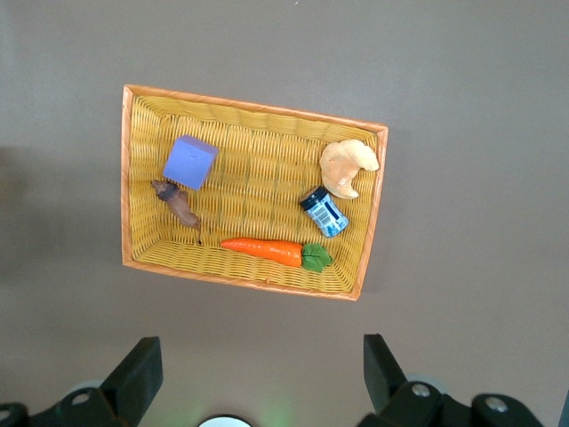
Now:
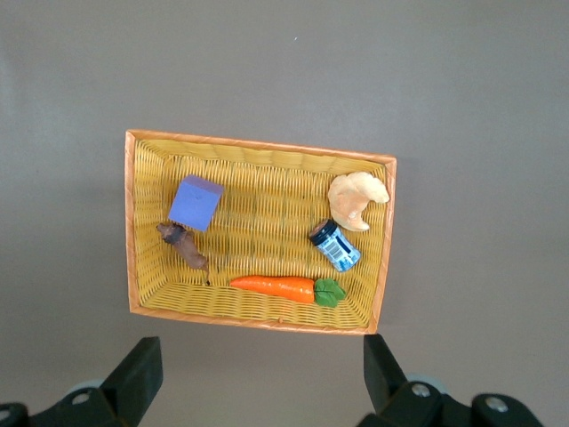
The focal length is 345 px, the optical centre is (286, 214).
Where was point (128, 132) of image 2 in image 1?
[126, 86]
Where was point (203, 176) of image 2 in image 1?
[198, 137]
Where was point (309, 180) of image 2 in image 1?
[303, 146]
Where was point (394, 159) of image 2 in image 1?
[385, 128]
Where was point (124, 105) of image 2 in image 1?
[124, 62]
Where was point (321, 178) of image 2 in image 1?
[314, 145]
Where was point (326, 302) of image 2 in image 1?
[313, 266]
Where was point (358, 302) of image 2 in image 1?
[344, 268]
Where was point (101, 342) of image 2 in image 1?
[95, 295]
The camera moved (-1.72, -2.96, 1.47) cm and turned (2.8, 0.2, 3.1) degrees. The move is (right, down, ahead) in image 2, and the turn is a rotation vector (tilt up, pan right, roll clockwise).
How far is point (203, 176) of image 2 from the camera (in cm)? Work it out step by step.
In image 1: (198, 137)
Lens distortion: small
With the camera's turn undone = (198, 137) rotated by (-2.8, -0.2, -3.1) degrees = (194, 159)
Parallax in y = 159 - 176 = -17 px
Pixels from centre = 159 - 214 = -55 px
Depth = (focal length * move down - pixels from centre * move ahead) / parallax = (345 * (-2.96) - (-55) * 1.47) / (-17) = (-1021.2 - (-80.85)) / (-17) = -940.35 / (-17) = 55.3 cm
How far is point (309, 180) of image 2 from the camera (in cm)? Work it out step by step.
In image 1: (303, 146)
Lens distortion: small
With the camera's turn undone = (303, 146) rotated by (-2.8, -0.2, -3.1) degrees = (298, 163)
Parallax in y = 163 - 180 = -17 px
Pixels from centre = 163 - 214 = -51 px
Depth = (focal length * move down - pixels from centre * move ahead) / parallax = (345 * (-2.96) - (-51) * 1.47) / (-17) = (-1021.2 - (-74.97)) / (-17) = -946.23 / (-17) = 55.7 cm
